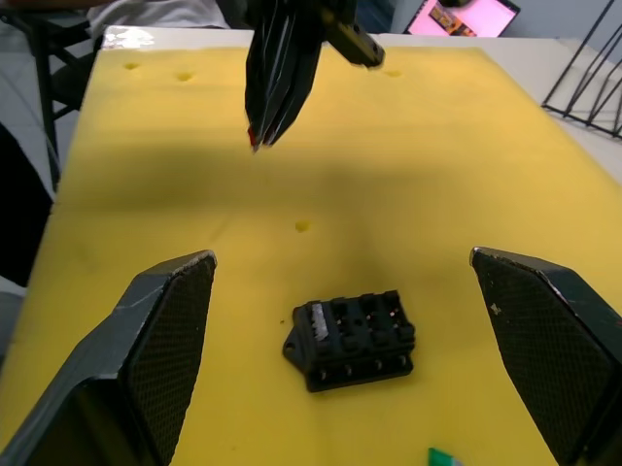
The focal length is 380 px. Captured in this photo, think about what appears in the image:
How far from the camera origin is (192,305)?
0.085 metres

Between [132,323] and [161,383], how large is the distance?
12 mm

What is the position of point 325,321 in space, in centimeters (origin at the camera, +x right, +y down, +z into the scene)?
(0.7, 5.0, 20.8)

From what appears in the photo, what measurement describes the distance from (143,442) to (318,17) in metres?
0.198

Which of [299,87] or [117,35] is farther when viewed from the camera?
[117,35]

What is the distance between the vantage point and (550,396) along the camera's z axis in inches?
2.81

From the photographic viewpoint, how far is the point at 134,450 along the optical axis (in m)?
0.062

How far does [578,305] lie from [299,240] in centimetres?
22.3

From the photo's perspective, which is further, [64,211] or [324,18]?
[64,211]

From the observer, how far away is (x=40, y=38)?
0.841m

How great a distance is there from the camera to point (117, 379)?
0.056 meters

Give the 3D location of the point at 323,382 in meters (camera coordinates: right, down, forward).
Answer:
(0.005, 0.082, 0.205)

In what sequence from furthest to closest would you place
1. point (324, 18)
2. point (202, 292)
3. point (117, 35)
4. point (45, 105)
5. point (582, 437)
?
point (45, 105) → point (117, 35) → point (324, 18) → point (202, 292) → point (582, 437)

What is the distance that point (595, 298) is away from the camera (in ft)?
0.226

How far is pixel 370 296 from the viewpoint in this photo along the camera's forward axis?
8.68 inches

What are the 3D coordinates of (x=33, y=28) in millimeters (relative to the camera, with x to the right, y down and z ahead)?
(-618, -446, 828)

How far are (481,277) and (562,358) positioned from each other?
0.034 m

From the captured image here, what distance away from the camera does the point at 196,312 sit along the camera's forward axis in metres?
0.087

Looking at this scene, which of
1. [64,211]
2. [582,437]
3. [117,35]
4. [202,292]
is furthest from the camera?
[117,35]

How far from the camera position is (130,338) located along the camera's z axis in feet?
0.200

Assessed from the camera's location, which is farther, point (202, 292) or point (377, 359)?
point (377, 359)

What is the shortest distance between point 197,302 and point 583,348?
0.076m
